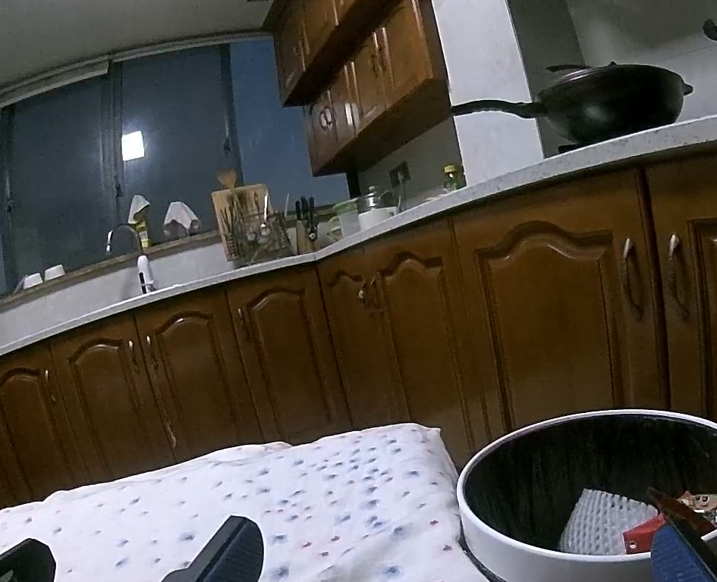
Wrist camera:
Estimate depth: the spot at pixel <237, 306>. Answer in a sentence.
The spot at pixel <237, 306> lies at roughly 1.67 m from the camera.
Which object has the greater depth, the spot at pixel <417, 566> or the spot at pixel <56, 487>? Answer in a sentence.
In this photo, of the spot at pixel <417, 566> and the spot at pixel <56, 487>, the more distant one is the spot at pixel <56, 487>.
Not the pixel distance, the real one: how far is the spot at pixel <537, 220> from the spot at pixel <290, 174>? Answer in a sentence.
The segment joining the spot at pixel <537, 220> and the spot at pixel <290, 174> has a length of 1.93 m.
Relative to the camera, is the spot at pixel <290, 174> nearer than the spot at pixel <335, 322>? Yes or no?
no
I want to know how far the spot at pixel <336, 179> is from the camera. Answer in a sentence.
The spot at pixel <336, 179> sits 2.55 m from the camera.
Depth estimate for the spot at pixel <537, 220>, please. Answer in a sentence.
In this image, the depth of the spot at pixel <537, 220> is roughly 0.72 m.
